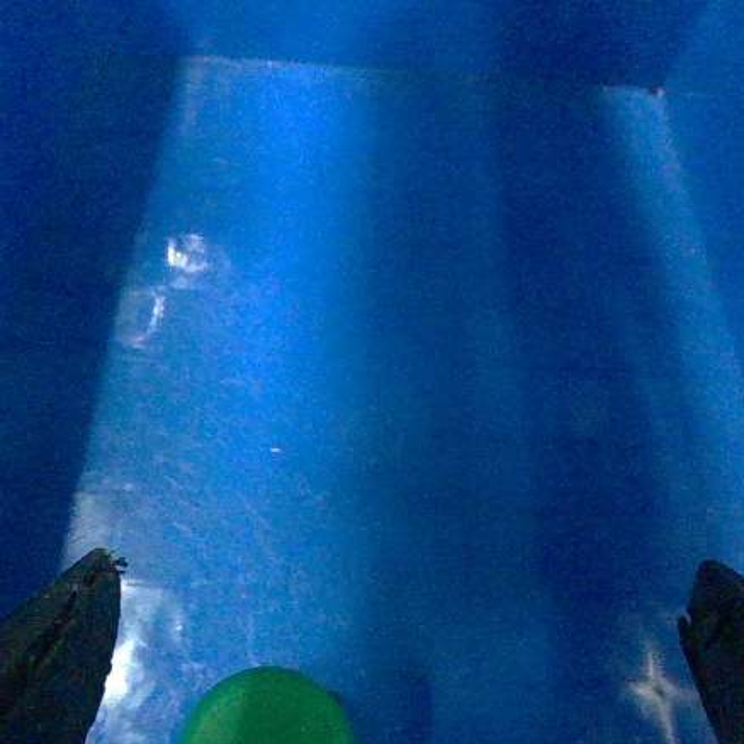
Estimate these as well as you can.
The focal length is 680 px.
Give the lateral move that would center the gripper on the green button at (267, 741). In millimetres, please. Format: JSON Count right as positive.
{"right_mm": -24}
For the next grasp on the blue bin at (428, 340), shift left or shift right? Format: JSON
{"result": "right"}
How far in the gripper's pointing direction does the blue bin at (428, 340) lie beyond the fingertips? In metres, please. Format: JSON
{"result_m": 0.199}
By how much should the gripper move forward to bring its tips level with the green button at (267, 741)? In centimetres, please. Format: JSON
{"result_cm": 1.0}
